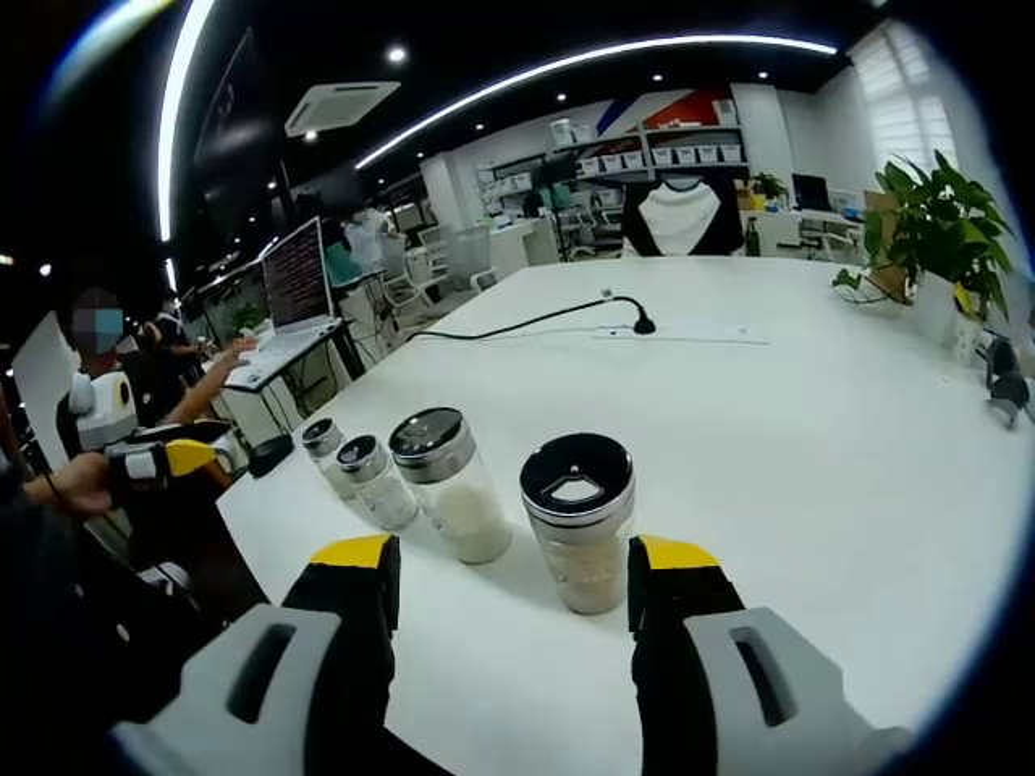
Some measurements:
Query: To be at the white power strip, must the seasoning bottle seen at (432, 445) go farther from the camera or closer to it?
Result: Farther.
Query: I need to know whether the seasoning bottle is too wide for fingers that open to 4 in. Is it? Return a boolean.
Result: False
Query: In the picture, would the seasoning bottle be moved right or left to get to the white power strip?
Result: Right.
